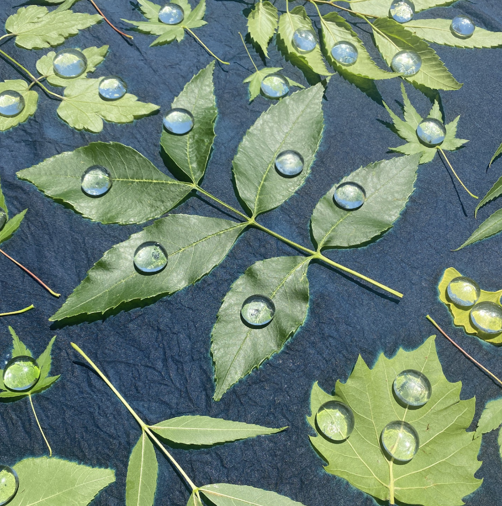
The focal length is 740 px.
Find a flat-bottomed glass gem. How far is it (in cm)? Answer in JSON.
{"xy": [400, 441], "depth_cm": 35.5}
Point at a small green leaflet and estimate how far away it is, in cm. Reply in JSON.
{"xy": [267, 338], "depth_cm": 36.9}
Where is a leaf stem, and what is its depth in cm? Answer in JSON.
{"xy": [136, 417], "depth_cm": 36.4}
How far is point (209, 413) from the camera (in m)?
0.368
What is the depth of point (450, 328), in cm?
38.5
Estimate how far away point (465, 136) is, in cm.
42.3
